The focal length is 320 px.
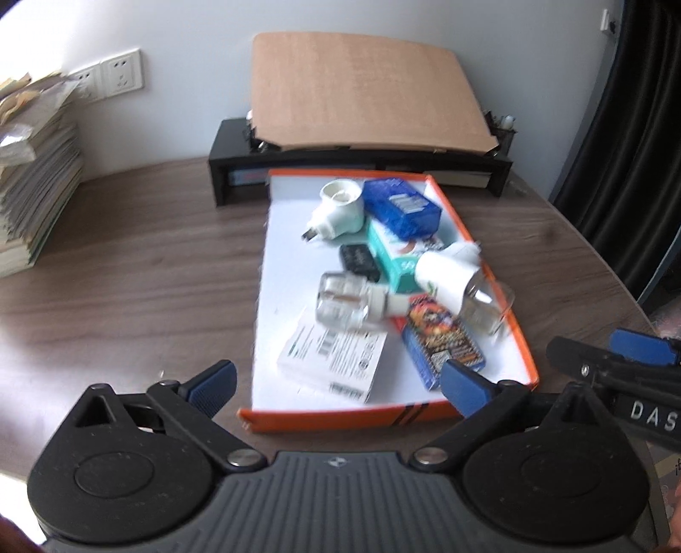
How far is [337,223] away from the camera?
0.359 m

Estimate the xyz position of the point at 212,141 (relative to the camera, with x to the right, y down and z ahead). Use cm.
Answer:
(-25.2, -29.8, 54.6)

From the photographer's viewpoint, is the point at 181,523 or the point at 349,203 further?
the point at 349,203

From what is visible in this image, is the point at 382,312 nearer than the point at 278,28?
Yes

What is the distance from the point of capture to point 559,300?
351 millimetres

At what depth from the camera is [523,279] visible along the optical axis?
0.371 m

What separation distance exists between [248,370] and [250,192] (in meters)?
0.301

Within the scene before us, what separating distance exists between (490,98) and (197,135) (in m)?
0.652

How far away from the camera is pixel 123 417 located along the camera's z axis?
69 mm

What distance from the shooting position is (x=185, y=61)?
414mm

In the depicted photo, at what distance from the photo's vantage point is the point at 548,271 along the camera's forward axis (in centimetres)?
38.8

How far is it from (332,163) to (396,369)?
304 millimetres

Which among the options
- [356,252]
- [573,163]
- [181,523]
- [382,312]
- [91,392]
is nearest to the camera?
[181,523]

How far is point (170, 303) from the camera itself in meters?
0.303

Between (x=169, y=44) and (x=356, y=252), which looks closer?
(x=356, y=252)

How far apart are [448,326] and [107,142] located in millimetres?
699

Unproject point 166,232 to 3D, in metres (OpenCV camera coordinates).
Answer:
(-0.236, -0.080, 0.383)

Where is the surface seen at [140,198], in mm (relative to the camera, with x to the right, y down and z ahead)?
(-335, -156, 445)

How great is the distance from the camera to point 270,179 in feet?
1.355

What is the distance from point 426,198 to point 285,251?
6.97 inches

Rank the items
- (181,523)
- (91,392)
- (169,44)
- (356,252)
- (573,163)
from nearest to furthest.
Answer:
(181,523) < (91,392) < (356,252) < (169,44) < (573,163)

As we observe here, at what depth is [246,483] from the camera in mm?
51

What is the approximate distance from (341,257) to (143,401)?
10.81 inches
